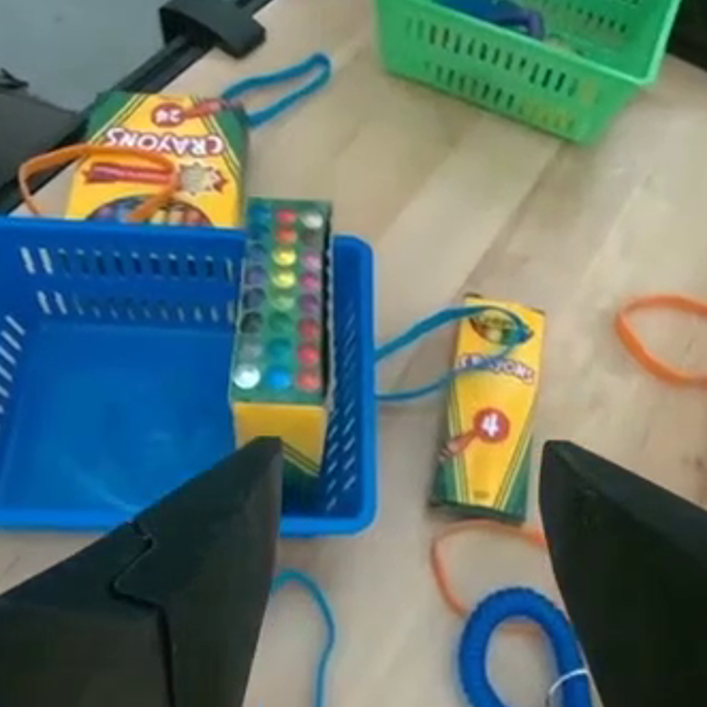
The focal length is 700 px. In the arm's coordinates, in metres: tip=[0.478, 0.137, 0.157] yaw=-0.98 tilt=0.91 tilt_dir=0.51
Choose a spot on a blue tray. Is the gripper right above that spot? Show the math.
Blue tray: pixel (120, 394)
Going straight down, the gripper lands at: (342, 635)
Gap right in the picture ≈ -0.093 m
Gap up in the picture ≈ 0.090 m
Picture right, in the arm's axes = (cos(yaw), sin(yaw)) = (cos(-0.98), sin(-0.98)) = (0.557, -0.830)
Picture up, in the arm's axes = (-sin(yaw), cos(yaw)) = (0.830, 0.557)
Move = gap right × picture right + gap up × picture up = -0.093 × (0.557, -0.830) + 0.090 × (0.830, 0.557) = (0.023, 0.127) m
Goal = tip + move = (0.478, 0.137) + (0.023, 0.127) = (0.501, 0.264) m
Distance to move = √(0.023² + 0.127²) = 0.129 m
Lined up (within 0.02 m)? 0.129 ≥ 0.02, so no
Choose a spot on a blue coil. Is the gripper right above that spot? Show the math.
Blue coil: pixel (522, 646)
Going straight down, the gripper lands at: (342, 635)
Gap right in the picture ≈ 0.066 m
Gap up in the picture ≈ -0.004 m
Picture right, in the arm's axes = (cos(yaw), sin(yaw)) = (cos(-0.98), sin(-0.98)) = (0.557, -0.830)
Picture up, in the arm's axes = (-sin(yaw), cos(yaw)) = (0.830, 0.557)
Move = gap right × picture right + gap up × picture up = 0.066 × (0.557, -0.830) + (-0.004) × (0.830, 0.557) = (0.033, -0.057) m
Goal = tip + move = (0.478, 0.137) + (0.033, -0.057) = (0.511, 0.080) m
Distance to move = √(0.033² + (-0.057)²) = 0.066 m
Lined up (within 0.02 m)? 0.066 ≥ 0.02, so no
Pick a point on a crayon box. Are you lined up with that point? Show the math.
Crayon box: pixel (285, 332)
Going straight down, the gripper lands at: (342, 635)
Gap right in the picture ≈ -0.025 m
Gap up in the picture ≈ 0.063 m
Picture right, in the arm's axes = (cos(yaw), sin(yaw)) = (cos(-0.98), sin(-0.98)) = (0.557, -0.830)
Picture up, in the arm's axes = (-sin(yaw), cos(yaw)) = (0.830, 0.557)
Move = gap right × picture right + gap up × picture up = -0.025 × (0.557, -0.830) + 0.063 × (0.830, 0.557) = (0.038, 0.056) m
Goal = tip + move = (0.478, 0.137) + (0.038, 0.056) = (0.516, 0.193) m
Distance to move = √(0.038² + 0.056²) = 0.068 m
Lined up (within 0.02 m)? 0.068 ≥ 0.02, so no
